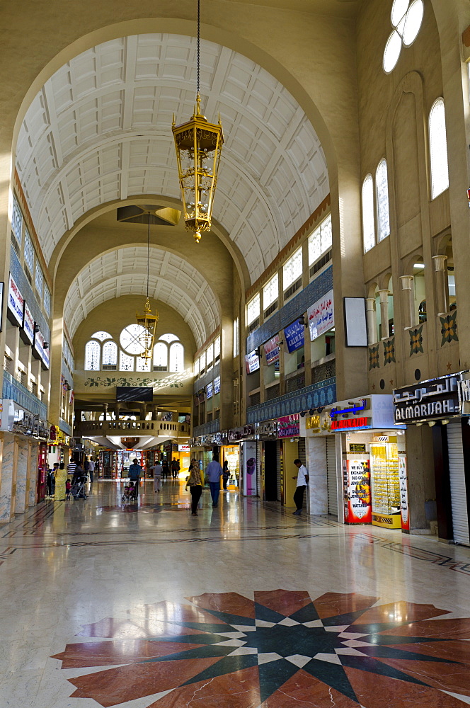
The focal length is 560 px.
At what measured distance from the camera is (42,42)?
12500mm

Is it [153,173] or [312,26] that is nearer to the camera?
[312,26]

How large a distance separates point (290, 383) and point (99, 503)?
7.44 metres

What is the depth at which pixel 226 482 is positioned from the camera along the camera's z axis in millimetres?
26359

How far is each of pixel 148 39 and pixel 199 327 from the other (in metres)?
21.5

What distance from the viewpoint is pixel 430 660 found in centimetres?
383

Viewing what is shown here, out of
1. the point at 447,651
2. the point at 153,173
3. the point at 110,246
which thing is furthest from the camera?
the point at 110,246

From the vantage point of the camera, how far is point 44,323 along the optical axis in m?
21.6

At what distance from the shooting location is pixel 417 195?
1074cm

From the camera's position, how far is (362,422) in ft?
37.2

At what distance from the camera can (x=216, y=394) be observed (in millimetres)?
28219

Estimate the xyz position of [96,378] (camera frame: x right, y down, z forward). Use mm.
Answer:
(-9077, 1602, 36500)

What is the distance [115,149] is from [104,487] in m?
17.6

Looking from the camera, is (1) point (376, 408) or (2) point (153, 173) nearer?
(1) point (376, 408)

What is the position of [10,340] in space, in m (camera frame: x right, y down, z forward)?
(-6.01, -0.37, 14.88)

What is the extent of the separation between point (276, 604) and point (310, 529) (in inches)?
243

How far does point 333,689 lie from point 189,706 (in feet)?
2.87

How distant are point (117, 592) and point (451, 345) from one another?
653 cm

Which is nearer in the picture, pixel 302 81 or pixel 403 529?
pixel 403 529

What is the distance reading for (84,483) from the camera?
2164 centimetres

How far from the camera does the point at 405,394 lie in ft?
33.3

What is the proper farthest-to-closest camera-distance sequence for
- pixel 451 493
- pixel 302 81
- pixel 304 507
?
pixel 304 507, pixel 302 81, pixel 451 493

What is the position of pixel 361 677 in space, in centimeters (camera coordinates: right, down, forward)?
(81, 207, 356)
